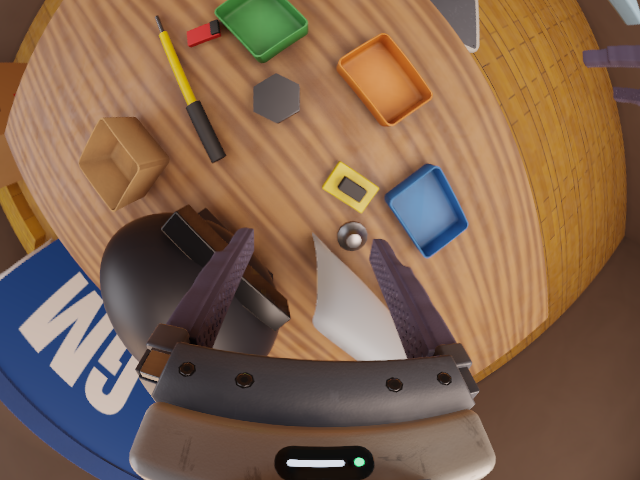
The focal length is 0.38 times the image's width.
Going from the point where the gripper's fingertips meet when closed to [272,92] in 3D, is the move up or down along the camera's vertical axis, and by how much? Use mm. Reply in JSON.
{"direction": "up", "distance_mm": 206}

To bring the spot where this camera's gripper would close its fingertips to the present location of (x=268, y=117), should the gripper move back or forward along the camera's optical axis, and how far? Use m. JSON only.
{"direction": "forward", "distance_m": 0.139}

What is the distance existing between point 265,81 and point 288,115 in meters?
0.061

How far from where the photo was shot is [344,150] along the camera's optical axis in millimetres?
355

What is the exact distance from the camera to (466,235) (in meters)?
0.420

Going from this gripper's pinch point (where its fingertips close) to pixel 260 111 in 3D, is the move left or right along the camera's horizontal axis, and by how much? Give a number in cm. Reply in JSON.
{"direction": "left", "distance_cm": 7.8}

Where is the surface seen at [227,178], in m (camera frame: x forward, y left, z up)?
(0.365, 0.147, 0.098)

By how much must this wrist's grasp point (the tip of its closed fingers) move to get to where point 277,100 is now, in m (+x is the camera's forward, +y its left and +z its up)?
(0.130, 0.054, 0.195)

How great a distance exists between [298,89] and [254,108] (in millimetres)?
66

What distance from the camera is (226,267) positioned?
11.4 centimetres

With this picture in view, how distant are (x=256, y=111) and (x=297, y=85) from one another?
0.067 m

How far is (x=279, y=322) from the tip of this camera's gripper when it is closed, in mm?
171

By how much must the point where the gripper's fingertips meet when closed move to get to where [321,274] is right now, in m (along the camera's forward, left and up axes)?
(0.134, -0.007, -0.039)

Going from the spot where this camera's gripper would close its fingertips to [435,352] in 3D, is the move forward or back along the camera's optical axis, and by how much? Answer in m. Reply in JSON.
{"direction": "back", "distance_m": 0.092}

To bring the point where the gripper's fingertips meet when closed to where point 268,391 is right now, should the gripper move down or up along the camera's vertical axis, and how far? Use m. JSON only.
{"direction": "down", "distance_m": 0.032}

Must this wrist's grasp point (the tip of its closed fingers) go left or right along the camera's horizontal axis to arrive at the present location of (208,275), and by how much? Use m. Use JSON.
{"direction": "left", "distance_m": 0.046}

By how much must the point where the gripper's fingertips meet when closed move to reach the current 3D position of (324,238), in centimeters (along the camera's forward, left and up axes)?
(24.5, -1.2, 0.6)

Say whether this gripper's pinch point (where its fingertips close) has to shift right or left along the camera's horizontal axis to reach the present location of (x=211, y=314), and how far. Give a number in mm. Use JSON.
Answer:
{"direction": "left", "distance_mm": 38}

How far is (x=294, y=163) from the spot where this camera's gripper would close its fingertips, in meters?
0.229

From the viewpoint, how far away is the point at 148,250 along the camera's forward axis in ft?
0.747
